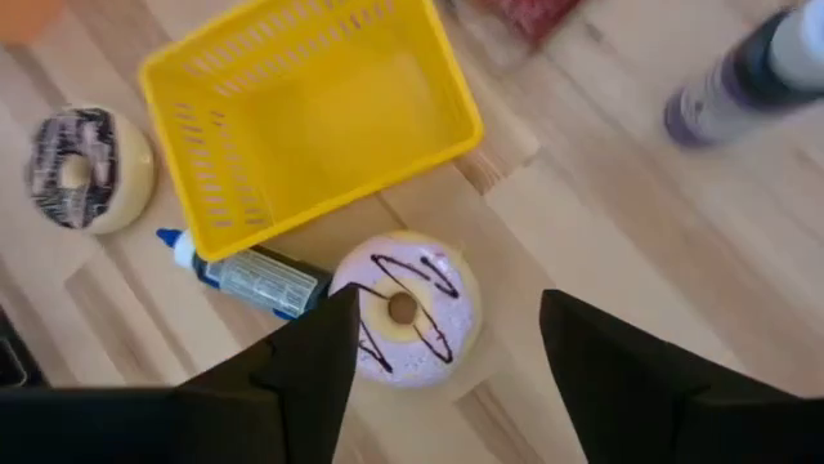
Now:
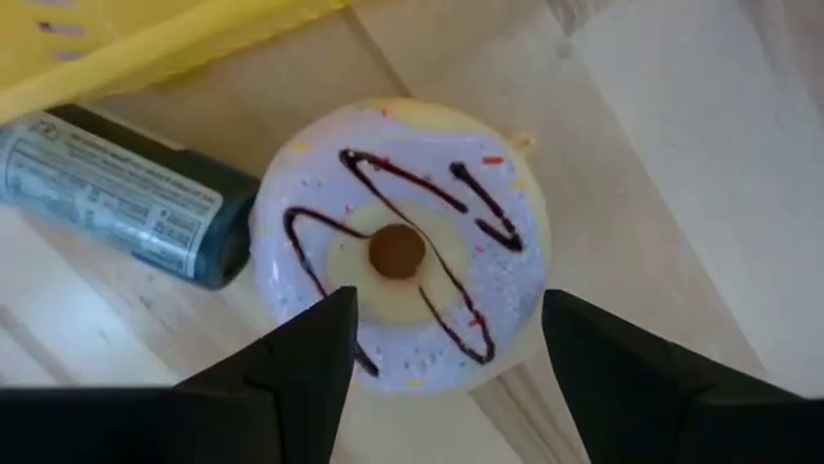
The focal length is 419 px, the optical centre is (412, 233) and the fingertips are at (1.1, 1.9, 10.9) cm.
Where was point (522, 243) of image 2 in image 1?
[457, 294]
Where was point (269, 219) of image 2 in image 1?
[338, 289]
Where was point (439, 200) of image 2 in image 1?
[416, 275]
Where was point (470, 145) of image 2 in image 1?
[429, 248]
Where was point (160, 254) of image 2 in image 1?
[287, 308]
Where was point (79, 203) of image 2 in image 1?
[255, 285]
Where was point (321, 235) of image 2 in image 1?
[364, 297]
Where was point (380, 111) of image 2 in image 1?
[388, 236]
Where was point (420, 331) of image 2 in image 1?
[412, 345]
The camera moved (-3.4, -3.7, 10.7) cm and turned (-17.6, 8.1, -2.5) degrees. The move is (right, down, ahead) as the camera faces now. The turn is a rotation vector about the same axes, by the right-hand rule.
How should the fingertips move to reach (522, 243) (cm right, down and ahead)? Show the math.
Match in image 1: (457, 294)
Lens distortion: small
With the camera's turn undone = (457, 294) rotated by (17.6, -8.1, 2.5) degrees = (397, 165)
Disparity in x = 397 - 522 = -125 px
Pixels from centre = 397 - 412 = -15 px
Depth = (focal length * move right - pixels from centre * move ahead) / disparity = (419 * (-3.4) - (-15) * 10.7) / (-125) = (-1424.6 - (-160.5)) / (-125) = -1264.1 / (-125) = 10.1 cm
Right of the camera = (x - centre x) * depth / focal length = (522 - 412) * 10.1 / 419 = 2.7 cm
Down from the camera = (y - centre y) * depth / focal length = (243 - 233) * 10.1 / 419 = 0.2 cm
From the fingertips = (right, down, depth) - fingertips = (2.7, 0.2, 10.1) - (1.1, 1.9, 10.9) = (1.6, -1.7, -0.8) cm
Is that point where the fingertips would close? maybe
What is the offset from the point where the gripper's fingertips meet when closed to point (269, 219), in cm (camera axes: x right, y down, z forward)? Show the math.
Match in image 1: (338, 289)
Lens distortion: small
With the camera's turn undone = (338, 289) rotated by (17.6, -8.1, 2.5) degrees = (274, 154)
Disparity in y = 154 - 219 = -65 px
Pixels from centre = 154 - 233 = -79 px
Depth = (focal length * move down - pixels from centre * move ahead) / disparity = (419 * (-3.7) - (-79) * 10.7) / (-65) = (-1550.3 - (-845.3)) / (-65) = -705 / (-65) = 10.8 cm
Right of the camera = (x - centre x) * depth / focal length = (269 - 412) * 10.8 / 419 = -3.7 cm
Down from the camera = (y - centre y) * depth / focal length = (219 - 233) * 10.8 / 419 = -0.4 cm
From the fingertips = (right, down, depth) - fingertips = (-3.7, -0.4, 10.8) - (1.1, 1.9, 10.9) = (-4.8, -2.3, -0.1) cm
Is that point where the fingertips would close? no
